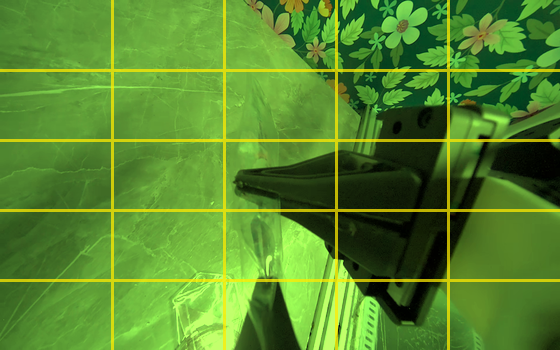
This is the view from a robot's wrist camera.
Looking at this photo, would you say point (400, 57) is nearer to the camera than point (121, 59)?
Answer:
no
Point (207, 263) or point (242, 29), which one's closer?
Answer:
point (207, 263)
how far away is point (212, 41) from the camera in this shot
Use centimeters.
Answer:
40.4
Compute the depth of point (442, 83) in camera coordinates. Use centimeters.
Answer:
49.4
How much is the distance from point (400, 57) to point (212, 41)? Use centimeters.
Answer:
46.2
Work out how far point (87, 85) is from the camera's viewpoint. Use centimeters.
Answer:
26.9
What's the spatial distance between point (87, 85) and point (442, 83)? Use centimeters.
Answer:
73.0
